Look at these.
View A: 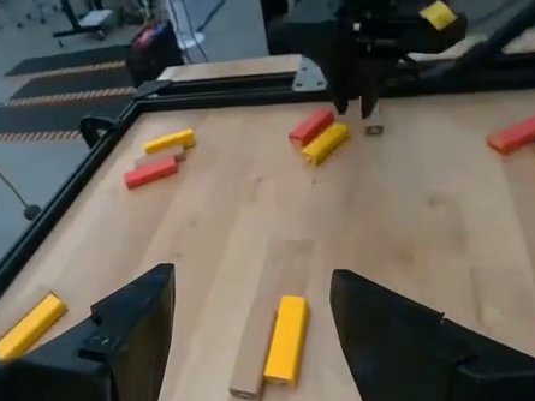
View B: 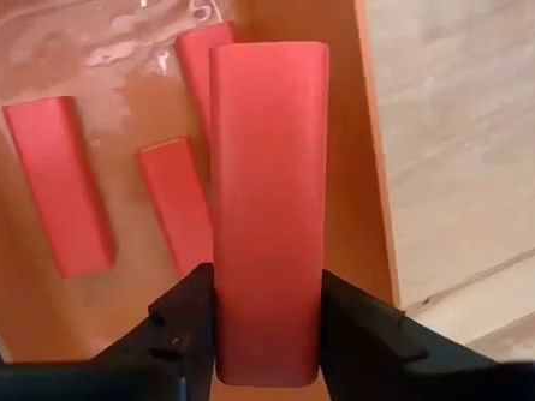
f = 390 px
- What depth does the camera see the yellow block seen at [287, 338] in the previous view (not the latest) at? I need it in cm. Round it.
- Looks like 32 centimeters.
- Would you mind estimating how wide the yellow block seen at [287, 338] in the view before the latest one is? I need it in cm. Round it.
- 3 centimeters or so.
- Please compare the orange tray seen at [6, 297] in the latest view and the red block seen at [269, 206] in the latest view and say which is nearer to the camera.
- the red block
